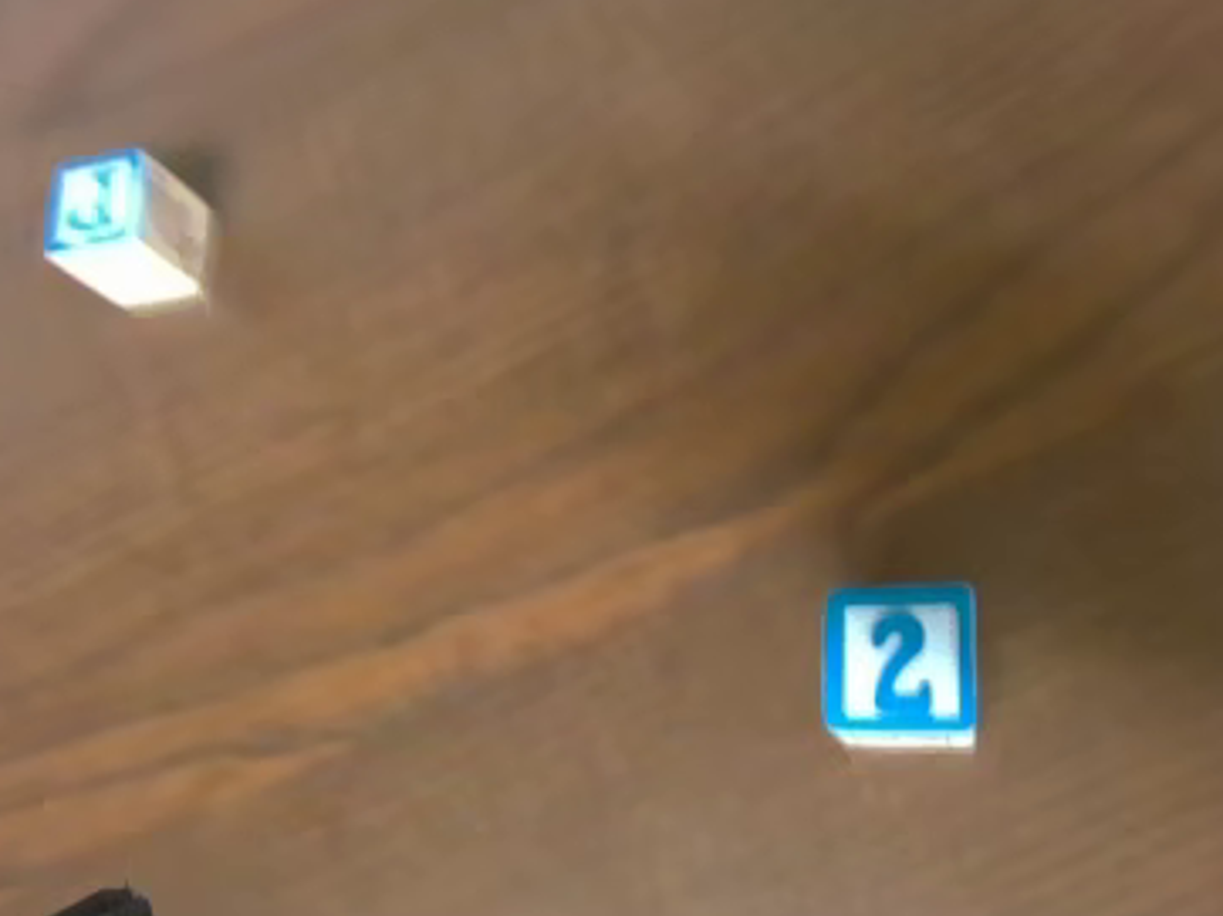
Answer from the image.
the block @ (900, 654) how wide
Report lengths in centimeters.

2.9 cm

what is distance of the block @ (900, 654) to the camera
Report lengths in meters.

0.216 m

